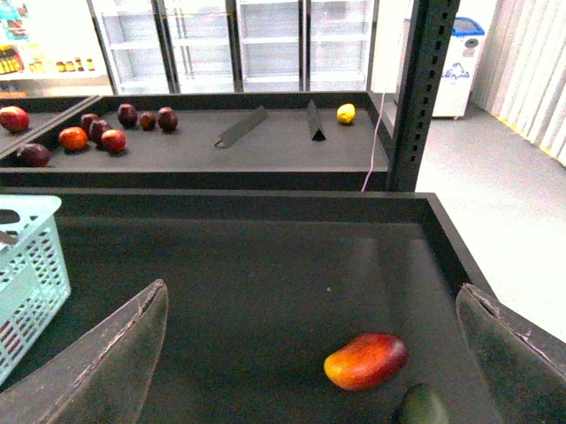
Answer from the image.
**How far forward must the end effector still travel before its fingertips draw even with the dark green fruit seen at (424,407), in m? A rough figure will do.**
0.17 m

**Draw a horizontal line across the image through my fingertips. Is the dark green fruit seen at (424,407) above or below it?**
below

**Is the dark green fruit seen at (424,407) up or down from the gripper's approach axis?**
down

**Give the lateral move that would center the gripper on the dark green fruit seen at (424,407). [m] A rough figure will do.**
0.16 m to the right

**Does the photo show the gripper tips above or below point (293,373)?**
above

